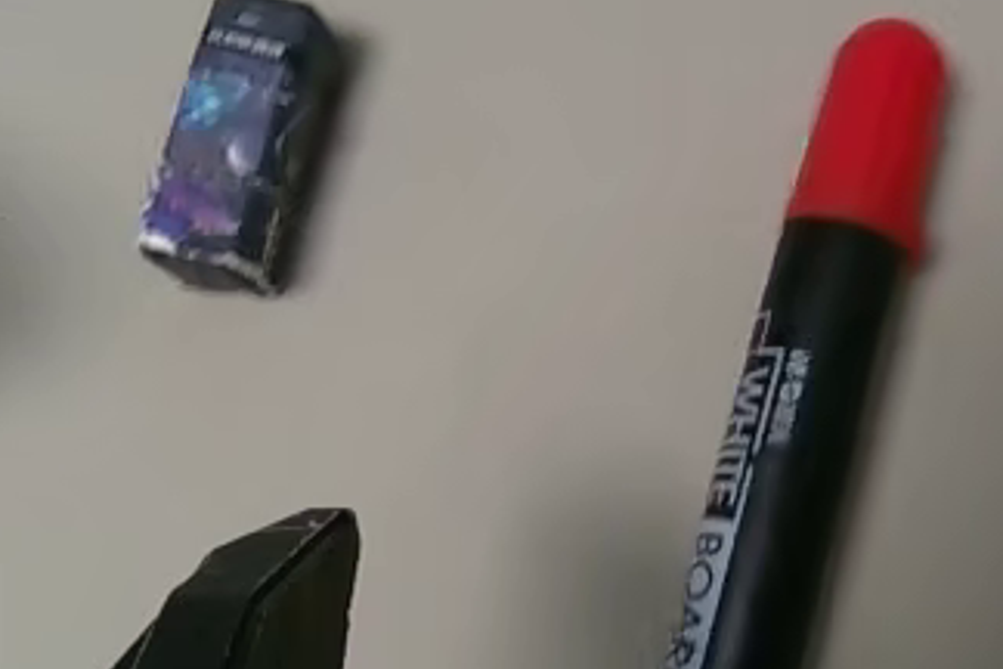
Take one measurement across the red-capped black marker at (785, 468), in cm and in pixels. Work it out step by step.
Real size ≈ 1.7 cm
Opposite edges: (719, 450), (847, 485)
Size in the image = sqrt((847 - 719)^2 + (485 - 450)^2) = 133 px
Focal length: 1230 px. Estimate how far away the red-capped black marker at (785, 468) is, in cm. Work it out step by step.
Distance = focal length * real size / size in the image = 1230 * 1.7 / 133 = 15.7 cm
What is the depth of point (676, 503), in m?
0.170
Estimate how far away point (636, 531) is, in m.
0.170
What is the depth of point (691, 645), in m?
0.157
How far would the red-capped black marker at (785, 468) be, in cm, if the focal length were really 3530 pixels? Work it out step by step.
Distance = focal length * real size / size in the image = 3530 * 1.7 / 133 = 45.1 cm
